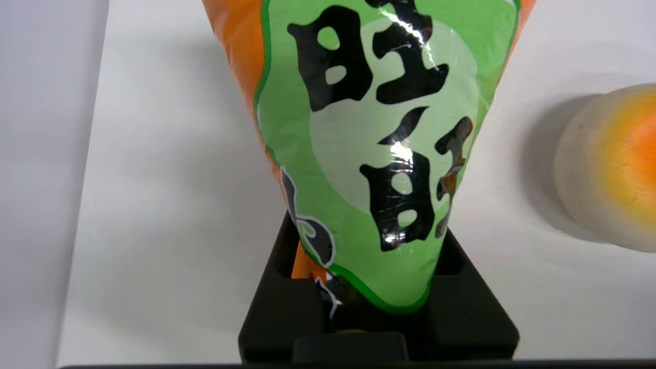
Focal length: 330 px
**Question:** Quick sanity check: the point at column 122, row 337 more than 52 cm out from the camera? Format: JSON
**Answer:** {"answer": false}

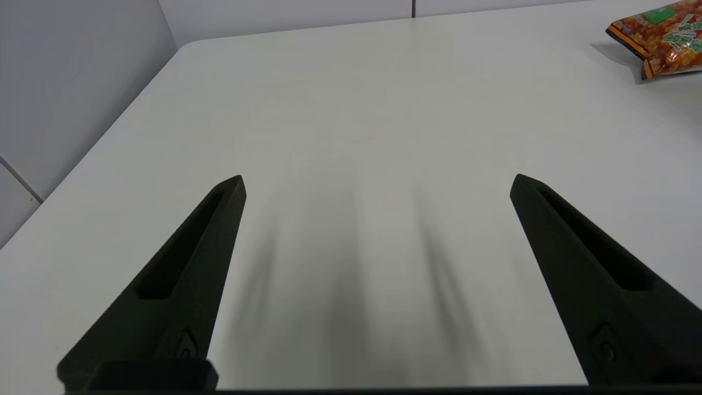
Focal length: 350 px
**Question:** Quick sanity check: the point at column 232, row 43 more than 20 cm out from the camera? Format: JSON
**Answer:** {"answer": true}

